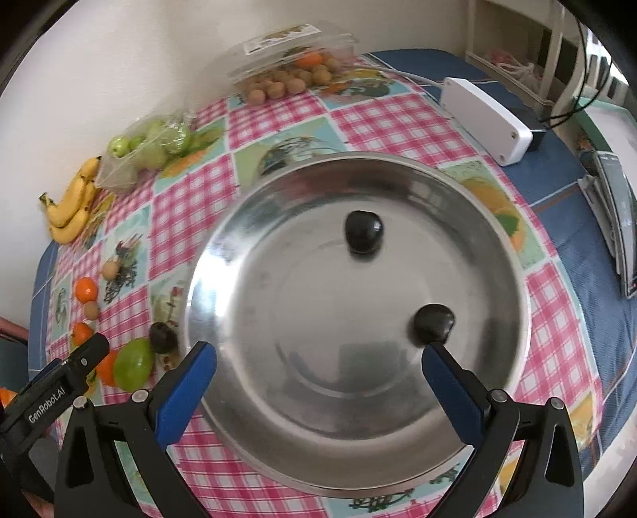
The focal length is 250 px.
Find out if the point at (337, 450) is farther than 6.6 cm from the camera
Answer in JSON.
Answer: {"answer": true}
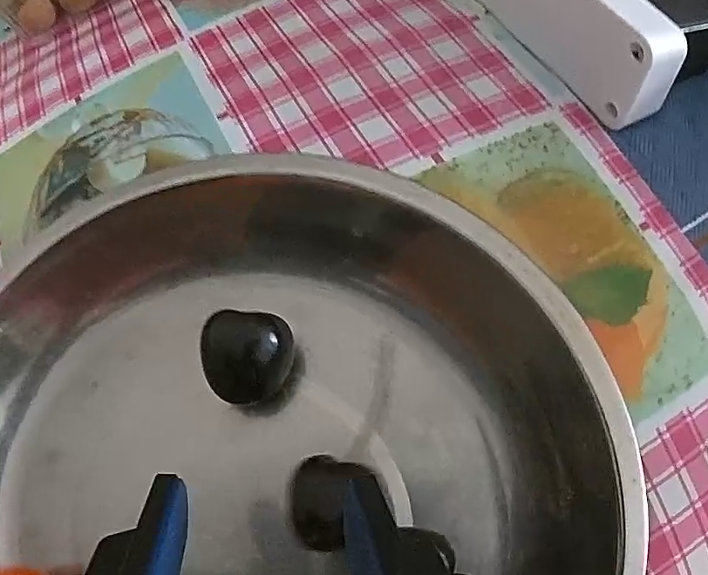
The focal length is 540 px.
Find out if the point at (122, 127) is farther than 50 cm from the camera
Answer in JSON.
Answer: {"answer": false}
